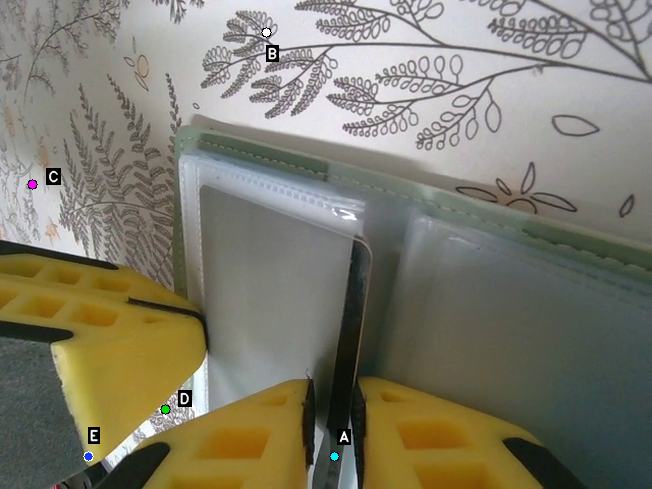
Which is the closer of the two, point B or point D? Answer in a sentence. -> Point B and point D differ in depth, and the closer of them is point B.
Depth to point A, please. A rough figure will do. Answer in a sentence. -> By my estimate, point A is 101 mm from the camera.
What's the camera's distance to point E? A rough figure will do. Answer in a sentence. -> In this image, the depth of point E is roughly 97 mm.
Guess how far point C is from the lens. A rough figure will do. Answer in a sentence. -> The camera sees point C at a depth of 243 mm.
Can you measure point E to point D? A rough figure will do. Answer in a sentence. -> Going straight from point E to point D covers 90 mm.
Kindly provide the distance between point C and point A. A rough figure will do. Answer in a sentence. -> The actual distance between point C and point A is close to 250 mm.
